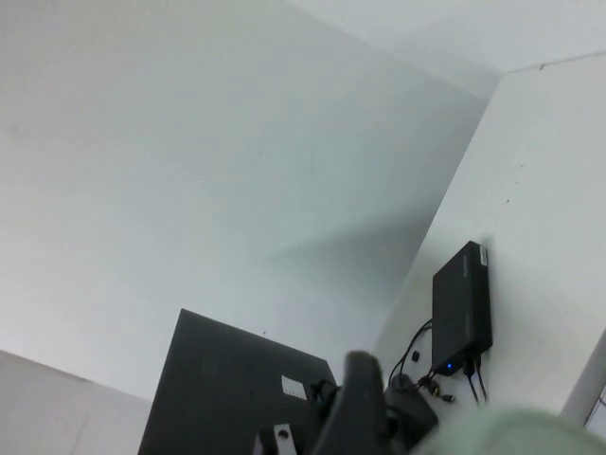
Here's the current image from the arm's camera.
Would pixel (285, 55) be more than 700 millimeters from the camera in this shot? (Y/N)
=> Y
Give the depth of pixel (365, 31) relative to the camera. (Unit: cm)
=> Roughly 117.3 centimeters
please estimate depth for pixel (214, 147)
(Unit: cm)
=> Roughly 123.9 centimeters
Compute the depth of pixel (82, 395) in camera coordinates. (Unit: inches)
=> Roughly 88.2 inches
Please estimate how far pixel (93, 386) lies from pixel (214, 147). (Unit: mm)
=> Roughly 1402 millimeters
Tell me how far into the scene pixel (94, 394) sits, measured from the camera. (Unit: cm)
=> Roughly 224.1 centimeters
